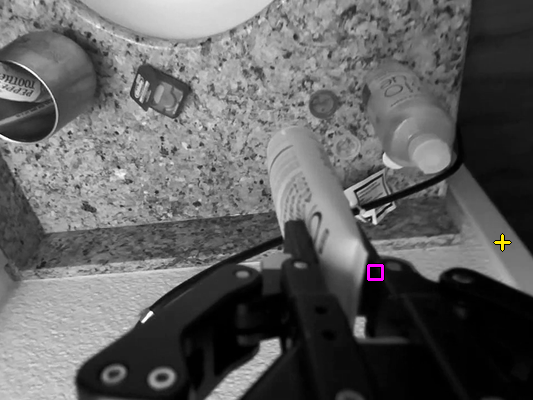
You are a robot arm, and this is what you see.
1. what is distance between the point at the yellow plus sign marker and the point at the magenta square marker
14.6 inches
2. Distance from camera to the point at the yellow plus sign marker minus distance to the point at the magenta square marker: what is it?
11.9 inches
